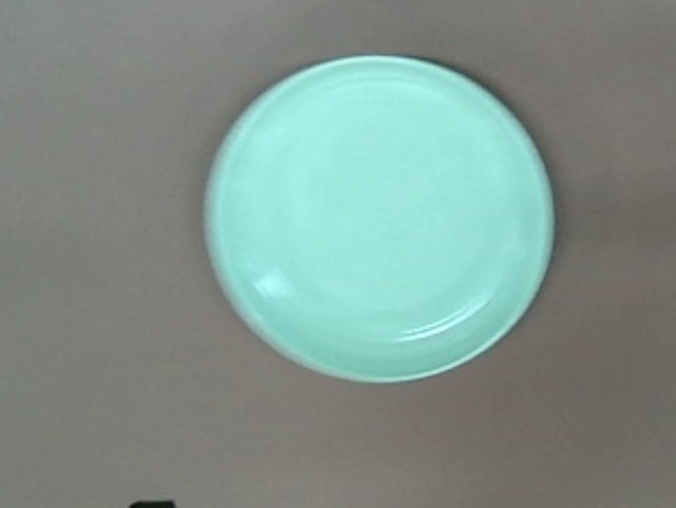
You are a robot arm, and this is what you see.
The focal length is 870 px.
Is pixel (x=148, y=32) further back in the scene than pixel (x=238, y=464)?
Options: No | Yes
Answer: No
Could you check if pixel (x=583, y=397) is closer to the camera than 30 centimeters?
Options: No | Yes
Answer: No
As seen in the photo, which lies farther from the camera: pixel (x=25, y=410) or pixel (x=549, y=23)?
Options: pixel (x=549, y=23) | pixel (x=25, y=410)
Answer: pixel (x=25, y=410)
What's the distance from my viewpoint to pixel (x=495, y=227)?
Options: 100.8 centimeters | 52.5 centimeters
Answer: 52.5 centimeters
